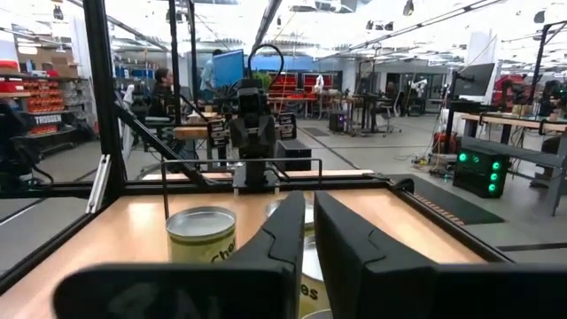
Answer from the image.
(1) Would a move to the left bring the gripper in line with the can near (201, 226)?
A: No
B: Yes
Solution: B
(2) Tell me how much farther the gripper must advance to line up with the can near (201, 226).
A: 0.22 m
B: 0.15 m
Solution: B
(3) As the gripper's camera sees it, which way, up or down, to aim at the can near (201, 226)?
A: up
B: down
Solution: B
